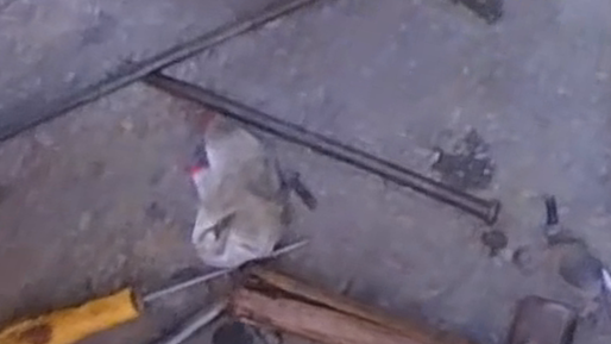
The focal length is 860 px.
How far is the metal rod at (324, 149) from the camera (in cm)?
70.8
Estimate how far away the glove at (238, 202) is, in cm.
67.1
